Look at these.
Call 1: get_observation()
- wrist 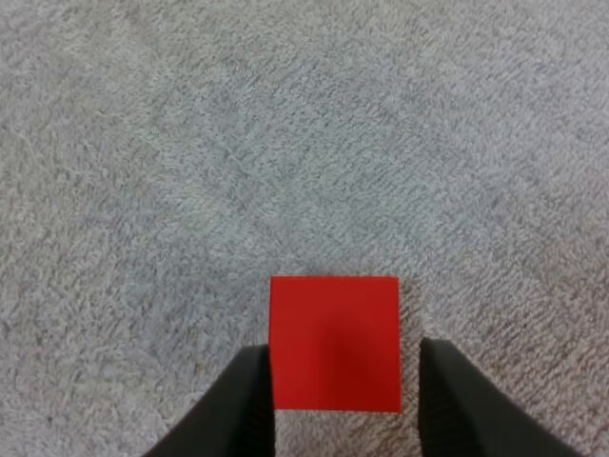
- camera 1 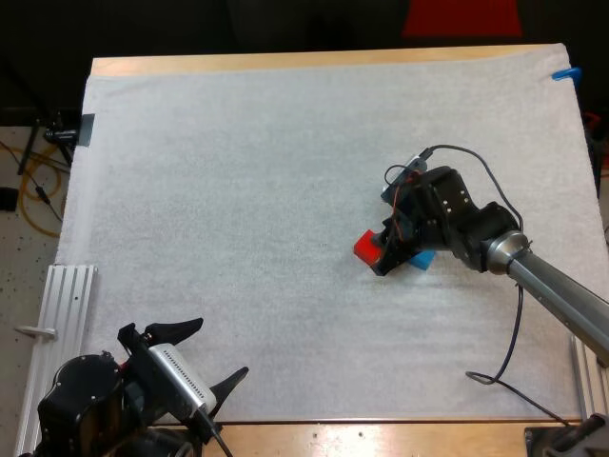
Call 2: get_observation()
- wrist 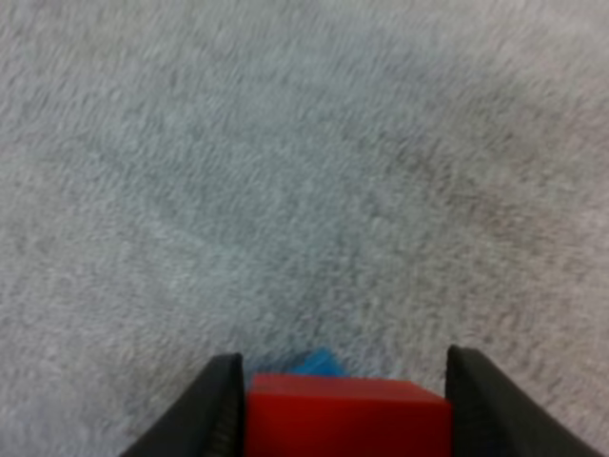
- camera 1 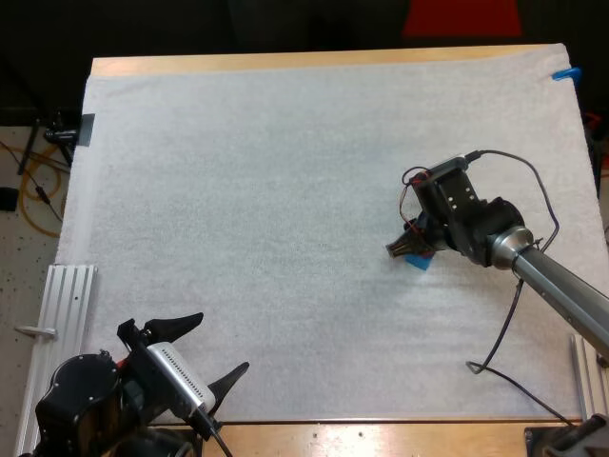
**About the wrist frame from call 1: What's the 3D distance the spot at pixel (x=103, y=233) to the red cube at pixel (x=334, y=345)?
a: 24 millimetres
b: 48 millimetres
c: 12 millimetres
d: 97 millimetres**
d

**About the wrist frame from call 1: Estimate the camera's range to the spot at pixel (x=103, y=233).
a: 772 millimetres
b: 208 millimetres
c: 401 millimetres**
b

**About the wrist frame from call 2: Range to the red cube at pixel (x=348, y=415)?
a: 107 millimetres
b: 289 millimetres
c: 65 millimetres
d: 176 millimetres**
a

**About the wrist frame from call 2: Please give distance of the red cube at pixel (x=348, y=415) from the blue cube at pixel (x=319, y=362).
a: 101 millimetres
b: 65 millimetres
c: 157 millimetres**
b

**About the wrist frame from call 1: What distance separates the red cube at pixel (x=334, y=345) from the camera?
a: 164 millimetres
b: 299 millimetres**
a

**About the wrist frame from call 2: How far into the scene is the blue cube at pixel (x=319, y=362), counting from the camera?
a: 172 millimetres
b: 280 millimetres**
a

